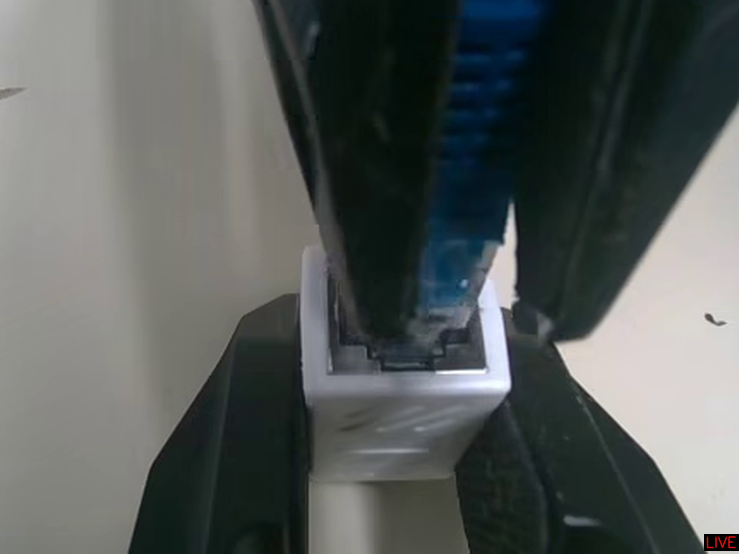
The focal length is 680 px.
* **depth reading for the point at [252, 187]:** 4.3 inches
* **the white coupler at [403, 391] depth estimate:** 2.7 inches
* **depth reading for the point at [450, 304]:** 2.4 inches
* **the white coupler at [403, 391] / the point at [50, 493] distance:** 2.0 inches
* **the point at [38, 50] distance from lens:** 4.4 inches
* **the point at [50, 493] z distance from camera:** 3.4 inches
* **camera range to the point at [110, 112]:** 4.3 inches
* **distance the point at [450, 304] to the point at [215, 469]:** 1.0 inches
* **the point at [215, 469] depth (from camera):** 2.4 inches
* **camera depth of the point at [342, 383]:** 2.7 inches
